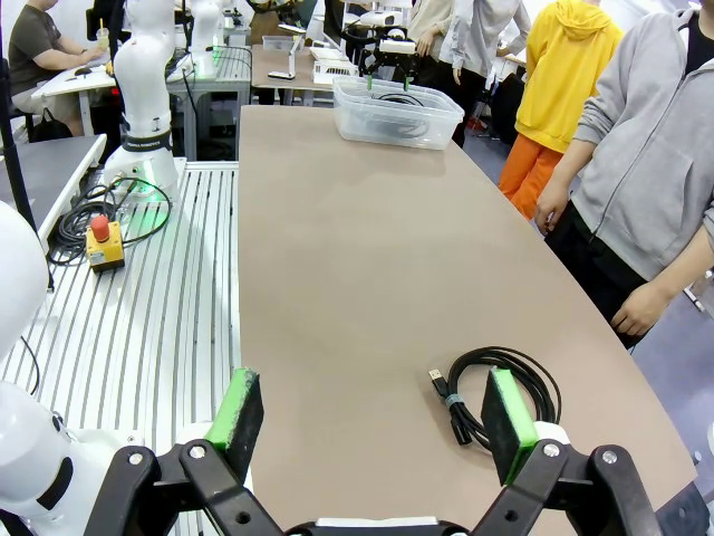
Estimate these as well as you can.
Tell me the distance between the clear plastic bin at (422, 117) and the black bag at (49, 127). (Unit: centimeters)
181.6 cm
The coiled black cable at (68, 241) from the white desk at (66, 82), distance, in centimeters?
147.7 cm
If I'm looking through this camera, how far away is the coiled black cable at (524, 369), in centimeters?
49.8 cm
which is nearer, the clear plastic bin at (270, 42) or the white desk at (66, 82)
The white desk
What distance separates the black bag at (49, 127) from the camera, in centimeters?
148.6 cm
